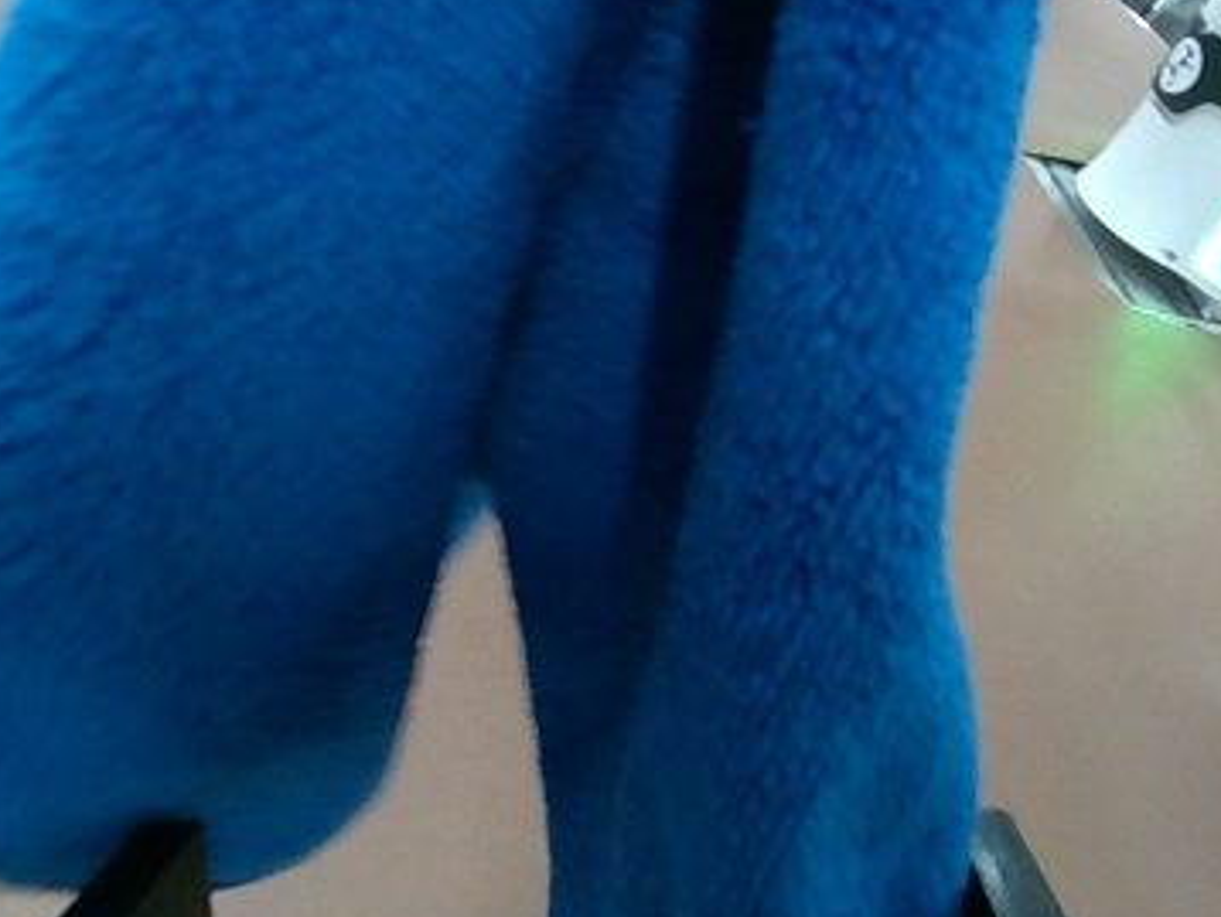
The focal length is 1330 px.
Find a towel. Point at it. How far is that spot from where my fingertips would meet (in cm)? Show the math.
Where the fingertips would meet: pixel (582, 848), depth ≈ 16.4 cm
Towel: pixel (499, 93), depth ≈ 11.3 cm
Forward = object depth − fingertip depth = 11.3 − 16.4 = -5.1 cm
Right of the fingertips ≈ -0.4 cm
Down from the fingertips ≈ -8.4 cm
Total distance = √(forward² + right² + down²) = √((-5.1)² + (-0.4)² + (-8.4)²) = 9.8 cm
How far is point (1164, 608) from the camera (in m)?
0.592
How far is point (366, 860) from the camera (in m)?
0.376
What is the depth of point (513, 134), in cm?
11.6
